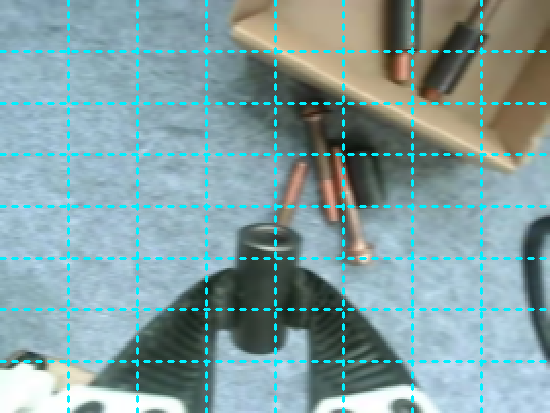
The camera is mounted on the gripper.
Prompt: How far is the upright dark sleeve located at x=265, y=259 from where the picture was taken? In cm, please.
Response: 10.2

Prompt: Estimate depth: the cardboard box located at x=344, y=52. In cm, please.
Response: 22.1

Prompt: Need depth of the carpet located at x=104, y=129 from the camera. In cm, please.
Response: 24.1

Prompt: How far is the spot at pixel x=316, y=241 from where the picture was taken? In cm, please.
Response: 24.7

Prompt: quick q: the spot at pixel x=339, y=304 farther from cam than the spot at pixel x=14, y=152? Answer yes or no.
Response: No.

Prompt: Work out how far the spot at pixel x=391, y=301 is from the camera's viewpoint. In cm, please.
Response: 25.2

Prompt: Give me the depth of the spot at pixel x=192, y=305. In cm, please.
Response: 10.3

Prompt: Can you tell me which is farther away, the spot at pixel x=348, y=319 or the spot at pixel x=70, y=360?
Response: spot at pixel x=70, y=360

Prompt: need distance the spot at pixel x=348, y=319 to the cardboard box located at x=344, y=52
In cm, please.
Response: 16.9

